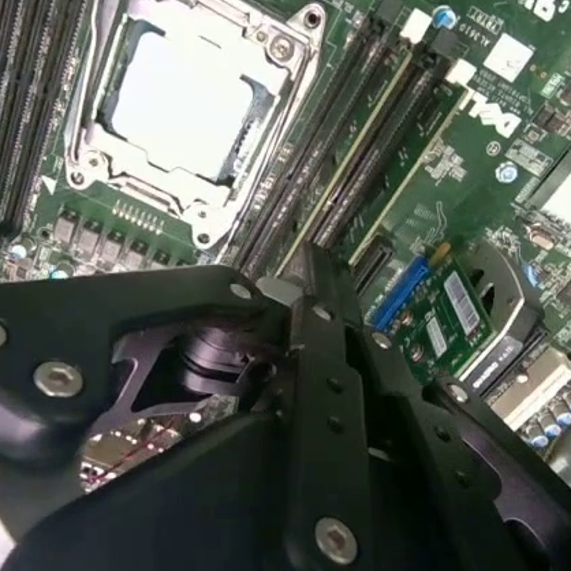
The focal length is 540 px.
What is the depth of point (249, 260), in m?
0.234
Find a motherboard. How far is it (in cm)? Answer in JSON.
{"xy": [496, 145], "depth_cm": 20.5}
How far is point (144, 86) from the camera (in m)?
0.192
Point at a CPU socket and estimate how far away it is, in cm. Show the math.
Position in the image: (190, 90)
Edge pixels: (76, 84), (284, 132)
Apparent size = sqrt((284 - 76)^2 + (132 - 84)^2) = 213 px
True size ≈ 7.8 cm
Distance = focal length * true size / apparent size = 540 * 7.8 / 213 = 19.8 cm
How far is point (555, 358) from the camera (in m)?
0.244
